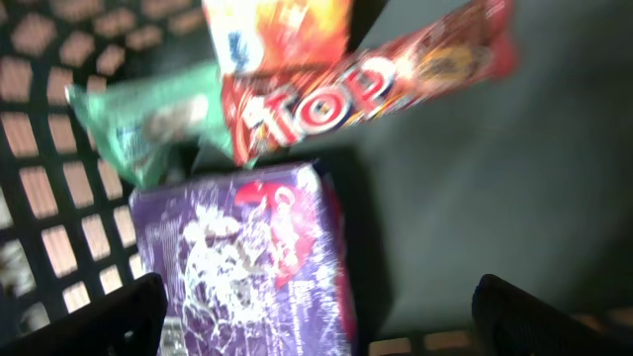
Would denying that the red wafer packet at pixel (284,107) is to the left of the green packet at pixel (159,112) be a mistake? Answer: no
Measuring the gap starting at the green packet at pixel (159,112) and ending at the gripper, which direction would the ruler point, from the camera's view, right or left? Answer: right
